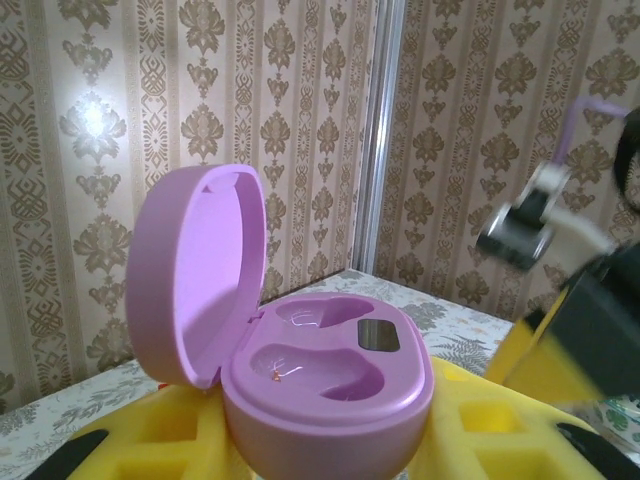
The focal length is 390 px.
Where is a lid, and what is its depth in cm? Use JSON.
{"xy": [198, 245], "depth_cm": 8.4}
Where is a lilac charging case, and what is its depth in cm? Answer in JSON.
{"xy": [325, 374], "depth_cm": 7.4}
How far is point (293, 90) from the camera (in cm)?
65.3
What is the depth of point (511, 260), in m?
0.261
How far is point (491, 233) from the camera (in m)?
0.260
